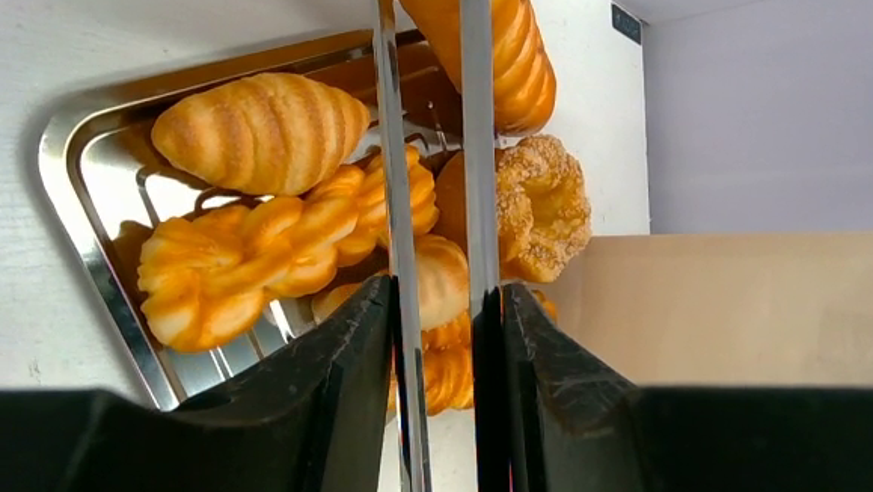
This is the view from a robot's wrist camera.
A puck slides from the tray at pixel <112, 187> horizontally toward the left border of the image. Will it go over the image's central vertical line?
no
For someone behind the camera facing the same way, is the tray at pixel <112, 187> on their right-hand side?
no
